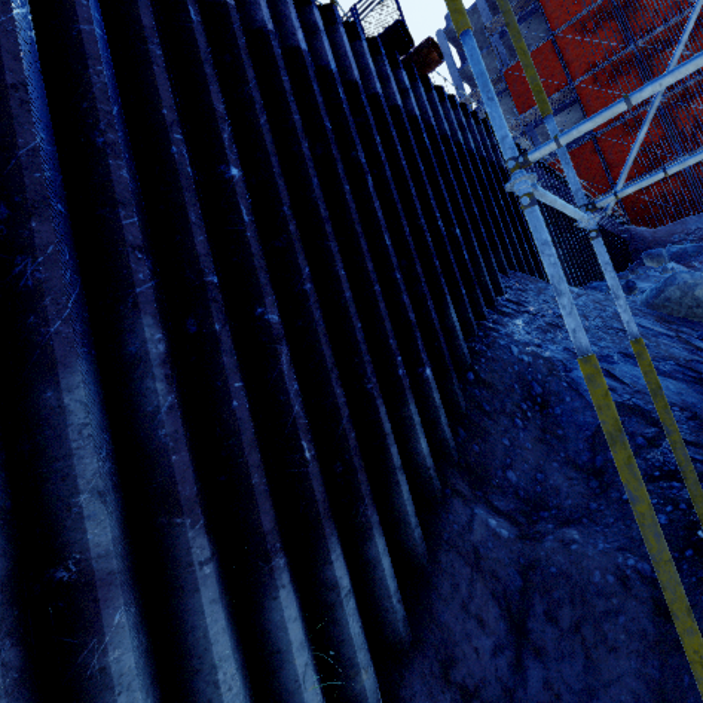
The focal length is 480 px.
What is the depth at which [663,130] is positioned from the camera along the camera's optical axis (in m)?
27.0

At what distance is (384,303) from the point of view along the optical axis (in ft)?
16.6

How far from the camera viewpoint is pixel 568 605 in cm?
370

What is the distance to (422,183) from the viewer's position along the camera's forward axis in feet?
22.2

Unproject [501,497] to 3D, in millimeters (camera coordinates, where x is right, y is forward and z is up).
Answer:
(1541, 4789, -1458)

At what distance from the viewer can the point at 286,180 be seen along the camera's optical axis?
15.5ft

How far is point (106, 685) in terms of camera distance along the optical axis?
2473 millimetres

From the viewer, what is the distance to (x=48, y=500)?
258 centimetres

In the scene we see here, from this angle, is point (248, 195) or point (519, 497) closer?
point (248, 195)

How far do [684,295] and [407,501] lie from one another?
708 centimetres

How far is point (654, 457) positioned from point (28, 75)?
5.83 m

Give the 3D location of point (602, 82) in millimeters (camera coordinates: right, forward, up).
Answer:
(16580, 28979, 17741)

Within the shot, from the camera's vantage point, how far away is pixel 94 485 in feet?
8.71

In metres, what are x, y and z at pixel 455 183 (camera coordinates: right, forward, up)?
(1.75, 7.60, 2.80)

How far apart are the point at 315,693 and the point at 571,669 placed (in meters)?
1.81

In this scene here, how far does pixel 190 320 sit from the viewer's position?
346 cm

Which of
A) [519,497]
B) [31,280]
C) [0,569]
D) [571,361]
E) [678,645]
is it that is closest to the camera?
[0,569]

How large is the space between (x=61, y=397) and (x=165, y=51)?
10.4 ft

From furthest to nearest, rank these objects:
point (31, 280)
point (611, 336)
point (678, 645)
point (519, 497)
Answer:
point (611, 336)
point (519, 497)
point (678, 645)
point (31, 280)

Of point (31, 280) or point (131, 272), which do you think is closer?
point (31, 280)

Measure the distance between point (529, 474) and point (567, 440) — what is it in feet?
2.01

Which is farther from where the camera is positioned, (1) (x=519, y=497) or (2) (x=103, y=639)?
(1) (x=519, y=497)

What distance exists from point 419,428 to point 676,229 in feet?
76.8
